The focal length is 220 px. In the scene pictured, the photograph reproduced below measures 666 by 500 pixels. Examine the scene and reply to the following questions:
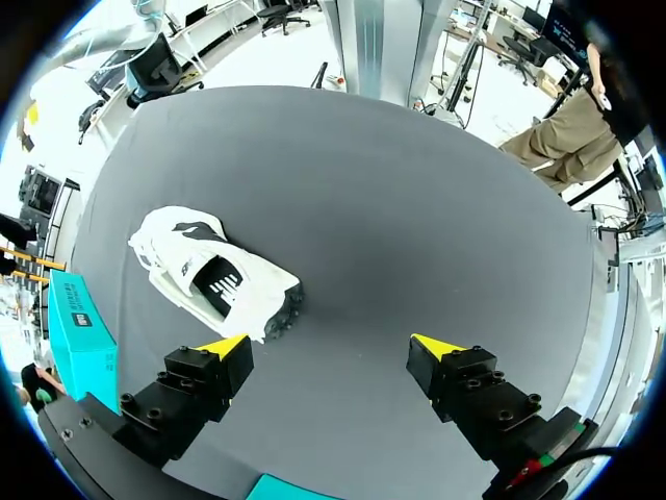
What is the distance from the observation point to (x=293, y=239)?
27.5 centimetres

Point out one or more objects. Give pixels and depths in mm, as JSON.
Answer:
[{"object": "shoe", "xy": [213, 275], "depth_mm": 236}]

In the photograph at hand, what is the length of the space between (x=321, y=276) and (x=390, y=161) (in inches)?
7.30

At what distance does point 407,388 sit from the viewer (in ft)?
0.73

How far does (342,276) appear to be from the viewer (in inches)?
10.20

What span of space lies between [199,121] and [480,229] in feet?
1.88

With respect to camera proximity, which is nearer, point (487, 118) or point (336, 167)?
point (336, 167)

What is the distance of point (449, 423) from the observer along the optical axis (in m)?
0.20

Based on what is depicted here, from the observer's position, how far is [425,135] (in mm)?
288

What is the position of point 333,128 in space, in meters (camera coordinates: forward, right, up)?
(0.305, 0.003, 0.198)

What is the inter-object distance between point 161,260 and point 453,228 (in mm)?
370

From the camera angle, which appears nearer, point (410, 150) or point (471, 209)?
point (471, 209)

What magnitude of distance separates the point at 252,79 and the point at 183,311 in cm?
210.6

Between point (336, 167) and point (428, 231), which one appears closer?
point (428, 231)

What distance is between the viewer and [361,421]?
219 mm

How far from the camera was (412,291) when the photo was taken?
0.25 m

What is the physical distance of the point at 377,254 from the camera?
0.853 feet

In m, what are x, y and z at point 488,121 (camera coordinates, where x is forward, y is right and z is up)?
(1.119, 1.200, 1.021)
